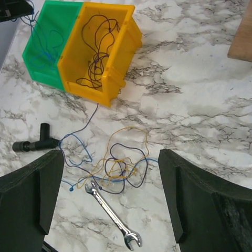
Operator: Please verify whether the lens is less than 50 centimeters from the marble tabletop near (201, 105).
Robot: yes
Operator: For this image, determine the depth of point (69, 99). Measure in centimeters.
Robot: around 48.1 centimeters
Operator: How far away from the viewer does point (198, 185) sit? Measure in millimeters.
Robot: around 82 millimeters
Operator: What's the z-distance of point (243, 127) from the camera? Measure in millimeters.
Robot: around 325 millimeters
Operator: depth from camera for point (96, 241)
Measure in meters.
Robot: around 0.382 meters
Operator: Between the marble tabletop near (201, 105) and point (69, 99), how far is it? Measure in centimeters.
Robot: around 29.3 centimeters
